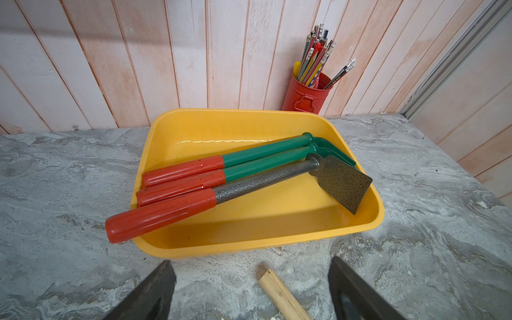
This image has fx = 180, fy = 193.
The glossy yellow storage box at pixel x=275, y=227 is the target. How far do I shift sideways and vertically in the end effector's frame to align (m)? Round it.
Right by 0.04 m, down by 0.13 m.
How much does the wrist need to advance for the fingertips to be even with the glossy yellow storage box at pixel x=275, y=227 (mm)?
157 mm.
